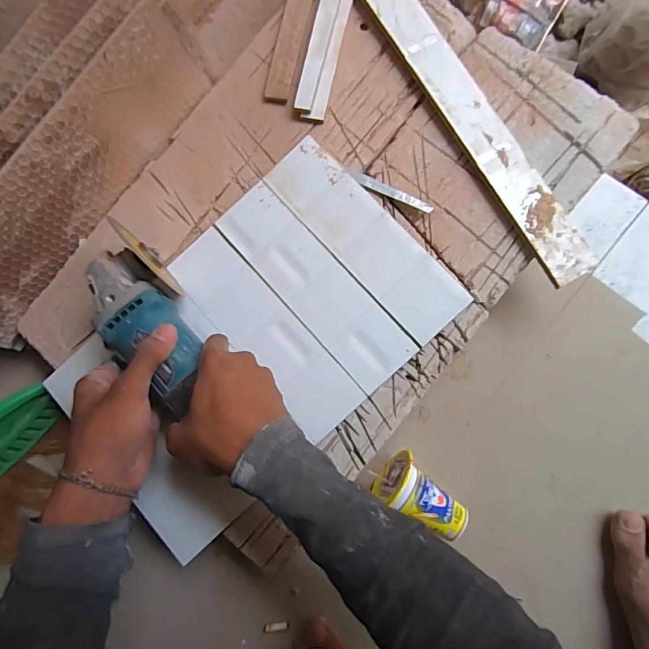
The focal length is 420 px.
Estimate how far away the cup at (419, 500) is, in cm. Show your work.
Endpoints: (385, 464), (458, 537)
True size ≈ 11.2 cm
Apparent size = √((458 - 385)² + (537 - 464)²) = 103 px
Depth = focal length · true size / apparent size = 420 · 11.2 / 103 = 45.7 cm
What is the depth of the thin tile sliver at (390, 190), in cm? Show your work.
Endpoints: (348, 172), (433, 210)
True size ≈ 10.0 cm
Apparent size = √((433 - 348)² + (210 - 172)²) = 93 px
Depth = focal length · true size / apparent size = 420 · 10.0 / 93 = 45.2 cm
